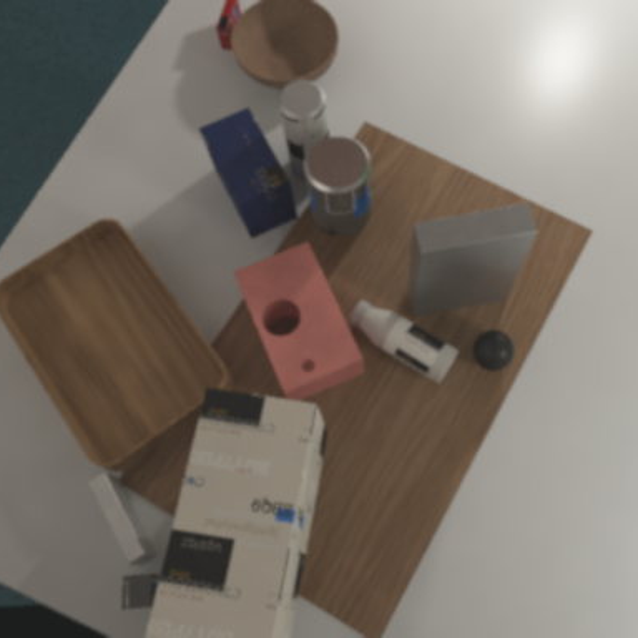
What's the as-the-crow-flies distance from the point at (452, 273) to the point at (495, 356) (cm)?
11 cm
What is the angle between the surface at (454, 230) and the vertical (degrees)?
90 deg
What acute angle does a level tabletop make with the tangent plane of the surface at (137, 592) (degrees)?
0 deg
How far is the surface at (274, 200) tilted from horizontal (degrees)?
90 deg
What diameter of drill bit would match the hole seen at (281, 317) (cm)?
4 cm
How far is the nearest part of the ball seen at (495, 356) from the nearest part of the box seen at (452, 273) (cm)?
4 cm
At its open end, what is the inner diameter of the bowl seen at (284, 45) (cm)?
13 cm
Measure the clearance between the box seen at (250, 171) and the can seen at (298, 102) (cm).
2 cm
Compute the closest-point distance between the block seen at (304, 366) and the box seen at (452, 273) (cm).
8 cm
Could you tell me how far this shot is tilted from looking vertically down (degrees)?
21 deg
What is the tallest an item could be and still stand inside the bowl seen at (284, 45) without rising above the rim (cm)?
5 cm
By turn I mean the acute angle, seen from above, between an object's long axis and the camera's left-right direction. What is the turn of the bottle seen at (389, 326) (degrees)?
35 deg
